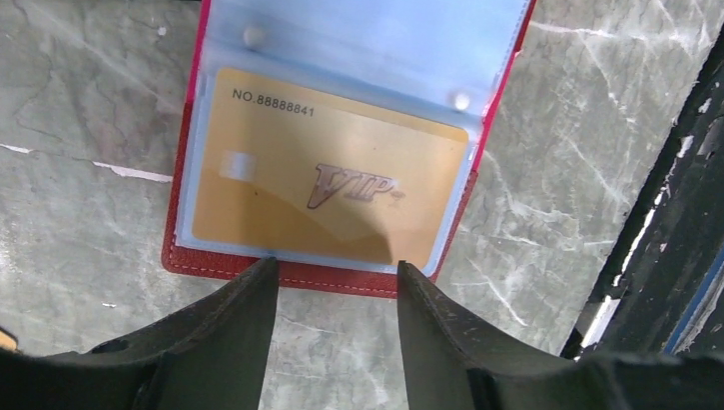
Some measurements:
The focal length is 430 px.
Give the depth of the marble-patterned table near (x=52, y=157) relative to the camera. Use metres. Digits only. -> 0.126
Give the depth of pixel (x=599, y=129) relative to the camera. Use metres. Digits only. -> 0.181
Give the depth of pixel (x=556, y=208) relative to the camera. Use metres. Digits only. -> 0.188
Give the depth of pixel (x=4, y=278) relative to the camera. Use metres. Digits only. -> 0.133
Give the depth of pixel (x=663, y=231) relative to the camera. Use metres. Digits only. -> 0.211
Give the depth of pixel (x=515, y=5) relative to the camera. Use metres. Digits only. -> 0.143
